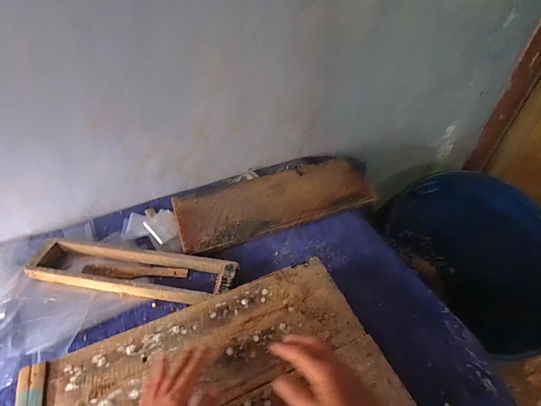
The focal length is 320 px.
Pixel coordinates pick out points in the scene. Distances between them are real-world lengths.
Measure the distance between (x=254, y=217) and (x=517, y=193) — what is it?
0.85 metres

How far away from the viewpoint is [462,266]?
4.333 ft

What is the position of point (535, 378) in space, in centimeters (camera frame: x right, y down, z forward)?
(97.5, 64.6, 117.0)

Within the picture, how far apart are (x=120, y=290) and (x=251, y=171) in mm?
447

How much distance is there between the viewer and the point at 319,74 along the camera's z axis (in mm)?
814

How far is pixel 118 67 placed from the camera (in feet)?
2.09

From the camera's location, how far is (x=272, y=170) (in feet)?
2.98

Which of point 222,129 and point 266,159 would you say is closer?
point 222,129

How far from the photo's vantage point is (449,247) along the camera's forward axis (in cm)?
135.6

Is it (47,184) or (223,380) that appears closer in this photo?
(223,380)

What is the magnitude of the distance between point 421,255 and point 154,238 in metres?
1.25

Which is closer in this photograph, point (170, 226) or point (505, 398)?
point (505, 398)

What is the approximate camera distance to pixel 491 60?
3.457 ft

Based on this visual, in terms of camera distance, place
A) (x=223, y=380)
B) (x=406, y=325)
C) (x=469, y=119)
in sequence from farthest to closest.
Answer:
1. (x=469, y=119)
2. (x=406, y=325)
3. (x=223, y=380)

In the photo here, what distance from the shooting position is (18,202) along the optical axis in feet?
2.35

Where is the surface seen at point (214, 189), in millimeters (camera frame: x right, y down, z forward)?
(-150, -35, 842)

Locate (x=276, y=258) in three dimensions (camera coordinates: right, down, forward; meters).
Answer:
(0.014, 0.121, 0.695)

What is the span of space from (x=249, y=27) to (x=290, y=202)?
400mm

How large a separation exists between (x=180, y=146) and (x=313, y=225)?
0.38 m

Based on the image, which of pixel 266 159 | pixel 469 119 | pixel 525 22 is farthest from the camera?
pixel 469 119

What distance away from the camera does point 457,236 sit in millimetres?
1304

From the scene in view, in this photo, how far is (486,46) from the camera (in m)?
1.00

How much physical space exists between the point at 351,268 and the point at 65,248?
62.1 centimetres
